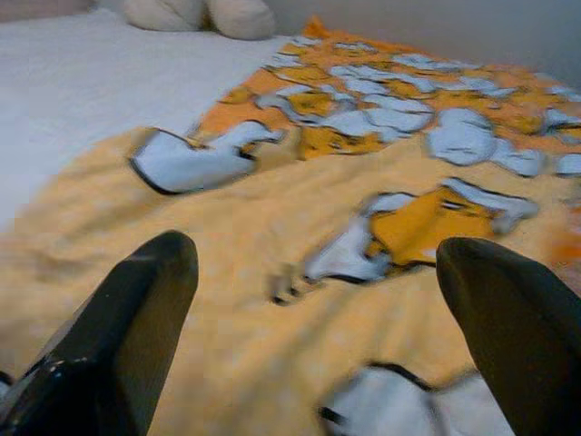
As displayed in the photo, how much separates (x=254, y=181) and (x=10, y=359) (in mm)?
250

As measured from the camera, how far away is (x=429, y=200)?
385mm

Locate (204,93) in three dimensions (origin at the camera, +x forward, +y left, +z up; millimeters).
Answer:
(679, 158, 224)

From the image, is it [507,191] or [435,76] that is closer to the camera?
[507,191]

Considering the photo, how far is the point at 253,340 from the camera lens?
0.814 feet

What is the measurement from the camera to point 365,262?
0.306 meters

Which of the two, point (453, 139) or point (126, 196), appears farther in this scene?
point (453, 139)

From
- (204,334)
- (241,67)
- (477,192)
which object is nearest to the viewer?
(204,334)

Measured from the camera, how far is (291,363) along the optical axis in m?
0.243

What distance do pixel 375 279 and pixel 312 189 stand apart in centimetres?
13.4

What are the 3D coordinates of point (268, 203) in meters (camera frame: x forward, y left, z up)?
(0.362, 0.021, 0.009)

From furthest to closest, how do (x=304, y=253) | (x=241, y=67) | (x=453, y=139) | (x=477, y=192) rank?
(x=241, y=67)
(x=453, y=139)
(x=477, y=192)
(x=304, y=253)

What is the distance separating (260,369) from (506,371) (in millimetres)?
188

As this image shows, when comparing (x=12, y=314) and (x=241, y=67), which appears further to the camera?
(x=241, y=67)

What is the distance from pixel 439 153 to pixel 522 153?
0.449 ft

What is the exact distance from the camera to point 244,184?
0.385 meters

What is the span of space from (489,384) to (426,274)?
0.235 meters

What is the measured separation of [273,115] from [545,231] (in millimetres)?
391

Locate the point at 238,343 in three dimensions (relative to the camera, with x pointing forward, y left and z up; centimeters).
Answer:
(24.6, 3.5, -8.8)

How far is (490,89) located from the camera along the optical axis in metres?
0.896

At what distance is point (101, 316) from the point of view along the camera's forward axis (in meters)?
0.062

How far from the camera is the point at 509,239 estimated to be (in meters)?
0.357

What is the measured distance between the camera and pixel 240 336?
24.9cm
